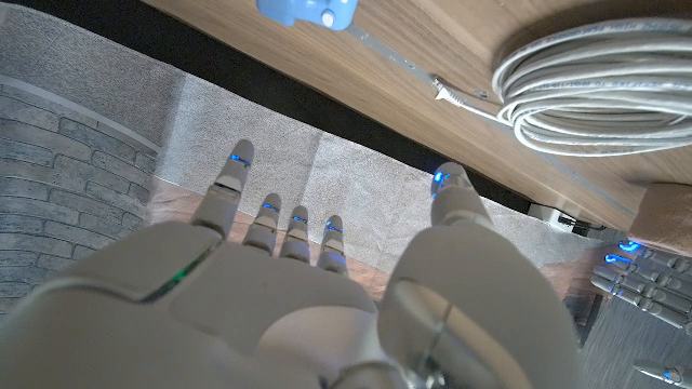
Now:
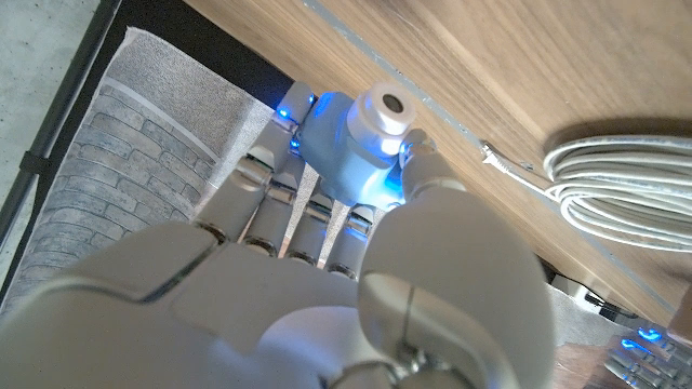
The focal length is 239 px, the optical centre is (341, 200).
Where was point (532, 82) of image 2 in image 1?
out of view
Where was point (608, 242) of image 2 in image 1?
[568, 160]
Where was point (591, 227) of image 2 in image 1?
[549, 146]
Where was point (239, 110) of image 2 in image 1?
[170, 89]
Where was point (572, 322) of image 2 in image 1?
[548, 244]
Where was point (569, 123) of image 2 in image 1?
[509, 32]
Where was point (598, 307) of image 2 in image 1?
[570, 226]
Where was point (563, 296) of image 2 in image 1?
[538, 222]
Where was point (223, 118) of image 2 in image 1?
[153, 101]
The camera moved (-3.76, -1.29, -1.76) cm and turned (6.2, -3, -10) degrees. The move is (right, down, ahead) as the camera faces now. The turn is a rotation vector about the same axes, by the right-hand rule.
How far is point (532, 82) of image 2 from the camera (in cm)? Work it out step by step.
Same point in image 1: out of view, so can't triangulate
Depth ≈ 17.9 cm
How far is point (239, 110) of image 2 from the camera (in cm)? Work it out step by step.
Same point in image 1: (170, 89)
Lens distortion: small, but non-square pixels can throw off triangulation
Depth ≈ 41.1 cm
